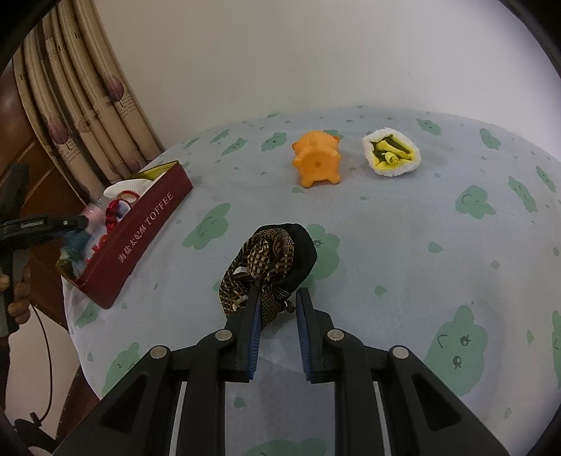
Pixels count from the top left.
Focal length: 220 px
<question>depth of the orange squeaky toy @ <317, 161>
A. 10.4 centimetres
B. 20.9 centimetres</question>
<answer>B</answer>
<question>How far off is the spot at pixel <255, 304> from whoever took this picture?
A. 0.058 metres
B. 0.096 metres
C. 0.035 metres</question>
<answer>B</answer>
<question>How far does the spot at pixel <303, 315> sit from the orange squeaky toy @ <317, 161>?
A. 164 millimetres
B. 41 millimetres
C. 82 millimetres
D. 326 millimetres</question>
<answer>A</answer>
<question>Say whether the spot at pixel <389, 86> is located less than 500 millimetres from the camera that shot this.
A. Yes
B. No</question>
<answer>A</answer>
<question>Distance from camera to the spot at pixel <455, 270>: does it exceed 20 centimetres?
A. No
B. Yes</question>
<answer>A</answer>
